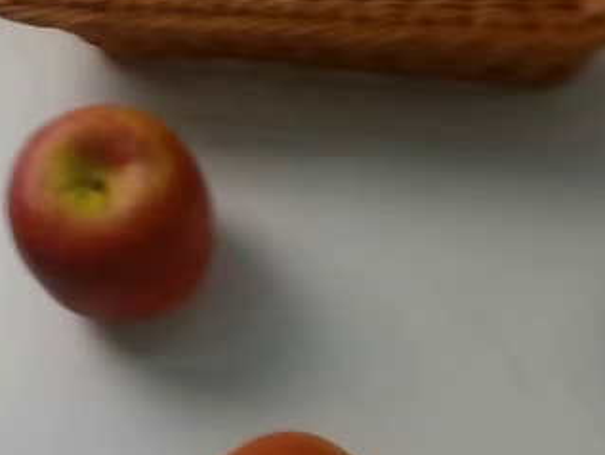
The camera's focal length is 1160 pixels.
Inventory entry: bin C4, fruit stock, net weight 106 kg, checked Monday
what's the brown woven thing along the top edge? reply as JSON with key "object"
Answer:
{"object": "basket"}
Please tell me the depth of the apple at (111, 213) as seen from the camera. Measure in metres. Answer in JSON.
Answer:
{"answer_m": 0.406}
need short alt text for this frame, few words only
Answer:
Red apple near a wicker basket
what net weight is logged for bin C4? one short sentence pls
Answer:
The net weight logged for bin C4 is 106 kg.
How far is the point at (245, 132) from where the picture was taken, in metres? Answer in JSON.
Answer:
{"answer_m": 0.512}
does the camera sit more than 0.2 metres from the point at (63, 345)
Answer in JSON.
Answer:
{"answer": true}
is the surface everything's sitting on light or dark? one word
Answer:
Light
